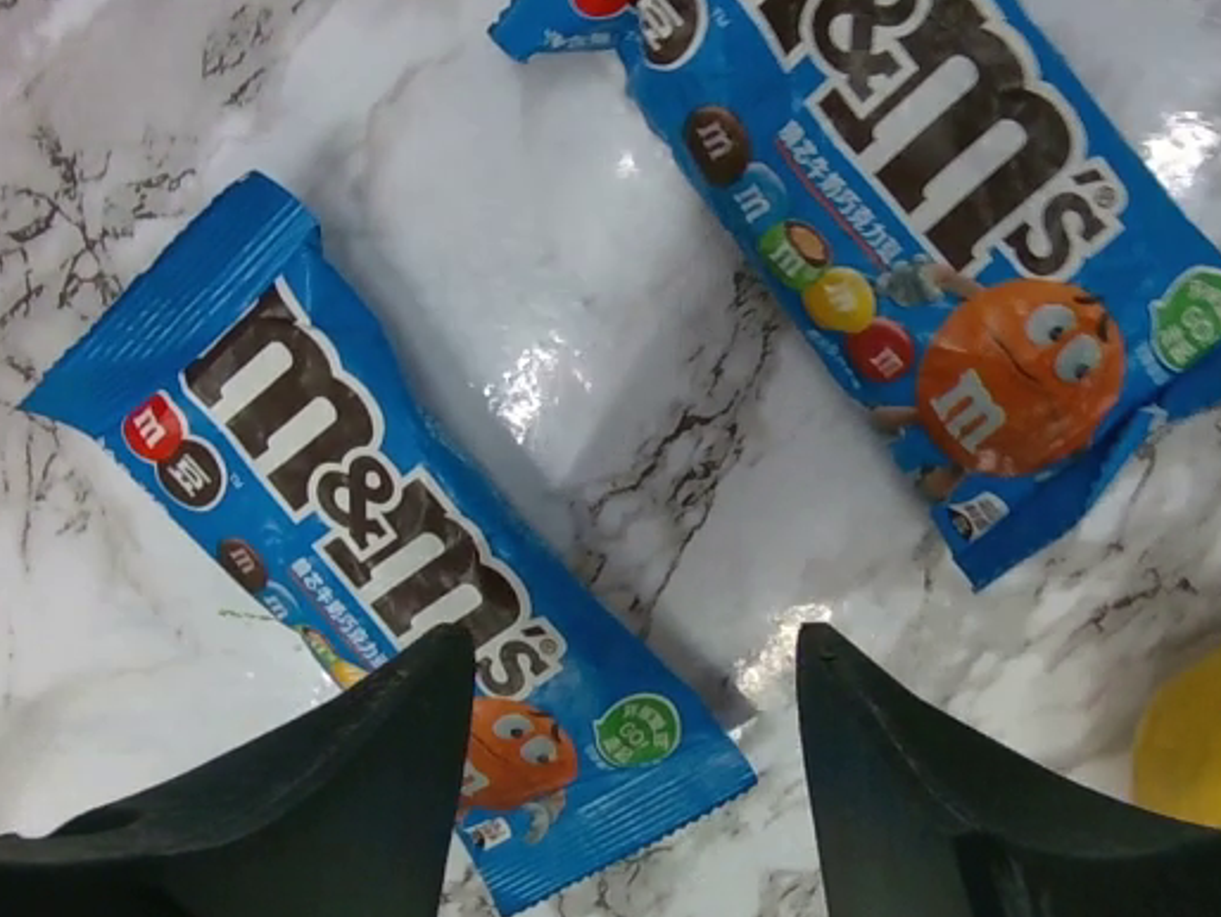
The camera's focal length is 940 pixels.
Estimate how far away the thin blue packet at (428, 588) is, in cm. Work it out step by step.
Physical span ≈ 13.7 cm
Opposite edges: (137, 279), (662, 836)
Span in pixels = sqrt((662 - 137)^2 + (836 - 279)^2) = 765 px
Distance = focal length * physical span / span in pixels = 940 * 13.7 / 765 = 16.8 cm
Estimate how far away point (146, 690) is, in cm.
20.1
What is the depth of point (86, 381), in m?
0.158
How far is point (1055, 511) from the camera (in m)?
0.149
